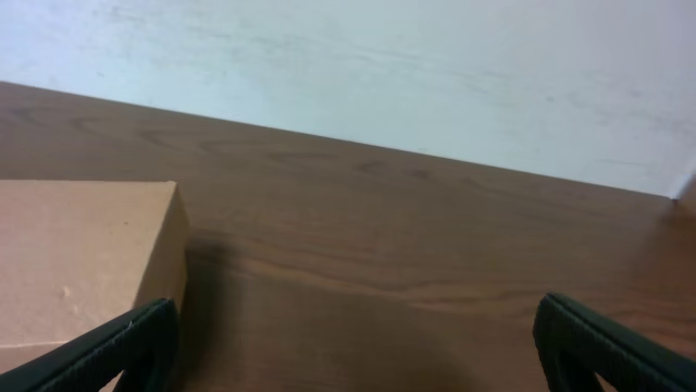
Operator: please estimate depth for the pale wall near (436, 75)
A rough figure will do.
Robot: 56 centimetres
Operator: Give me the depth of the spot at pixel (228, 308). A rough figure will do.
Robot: 29 centimetres
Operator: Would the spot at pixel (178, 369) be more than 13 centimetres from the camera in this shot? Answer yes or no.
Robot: Yes
